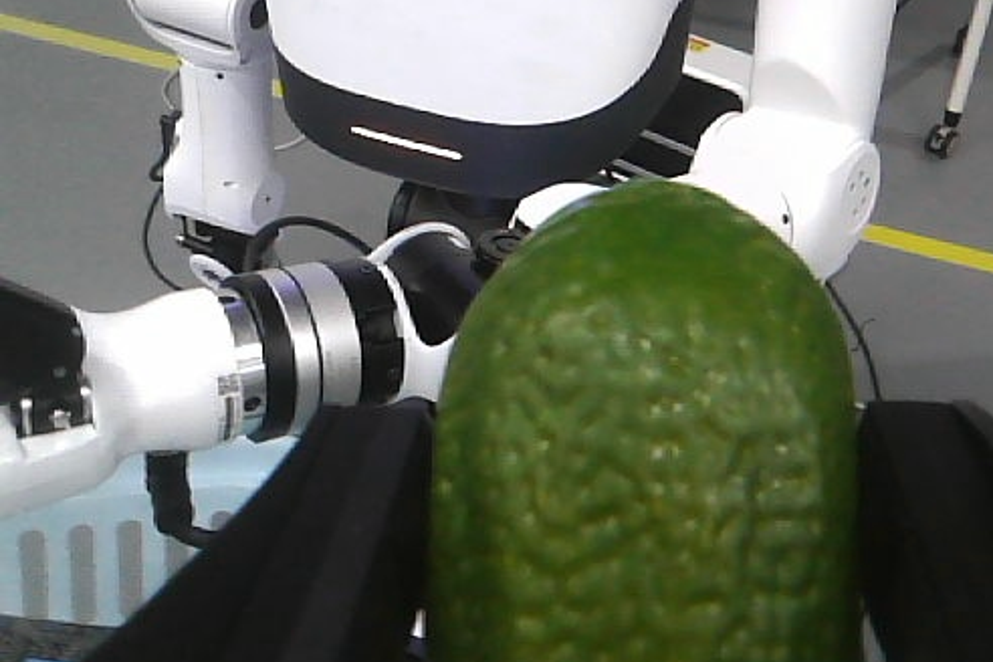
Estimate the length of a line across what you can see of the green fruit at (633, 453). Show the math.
Actual span ≈ 4.4 cm
Opposite edges: (436, 453), (854, 453)
Span in pixels = 854 − 436 = 418 px
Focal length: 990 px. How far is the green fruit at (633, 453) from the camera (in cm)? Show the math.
Distance from the camera = focal length × actual span / span in pixels = 990 × 4.4 / 418 = 10.4 cm
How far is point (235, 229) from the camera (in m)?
0.897
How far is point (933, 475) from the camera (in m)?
0.098
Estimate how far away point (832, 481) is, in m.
0.102
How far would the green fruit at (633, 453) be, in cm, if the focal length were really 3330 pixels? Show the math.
Distance from the camera = focal length × actual span / span in pixels = 3330 × 4.4 / 418 = 35.1 cm
